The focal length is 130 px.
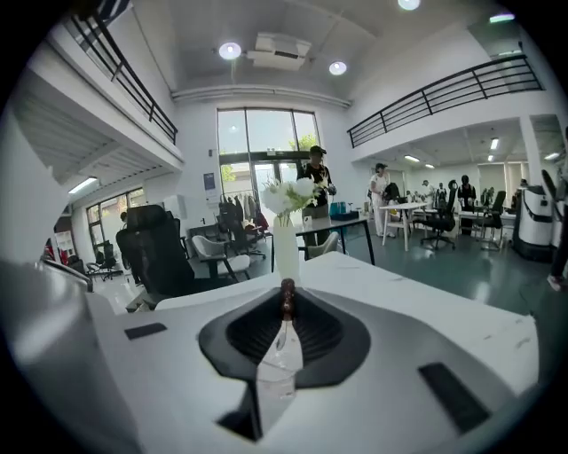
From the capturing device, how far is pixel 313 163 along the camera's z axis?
171.3 centimetres

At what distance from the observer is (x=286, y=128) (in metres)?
4.118

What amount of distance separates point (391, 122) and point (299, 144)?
3.044m

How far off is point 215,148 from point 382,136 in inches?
195.88

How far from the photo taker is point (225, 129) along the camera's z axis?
3496 millimetres

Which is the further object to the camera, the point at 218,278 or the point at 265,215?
the point at 265,215

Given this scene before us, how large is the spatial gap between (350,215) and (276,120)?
4503mm

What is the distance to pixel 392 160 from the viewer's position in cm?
419.6

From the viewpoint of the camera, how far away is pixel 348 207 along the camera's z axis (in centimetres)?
425.9

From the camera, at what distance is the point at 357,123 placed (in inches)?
154.67

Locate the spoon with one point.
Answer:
(287,300)

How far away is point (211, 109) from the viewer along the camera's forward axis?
3.088 metres

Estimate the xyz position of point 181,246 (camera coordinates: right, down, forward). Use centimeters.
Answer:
(-91.3, 19.0, 96.9)

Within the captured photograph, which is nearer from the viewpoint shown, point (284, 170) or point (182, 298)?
point (182, 298)

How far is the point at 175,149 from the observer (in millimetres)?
2402

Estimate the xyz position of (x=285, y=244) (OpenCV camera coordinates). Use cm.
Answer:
(-0.7, 6.0, 38.9)

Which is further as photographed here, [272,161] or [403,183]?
[403,183]

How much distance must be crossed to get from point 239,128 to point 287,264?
4811 mm
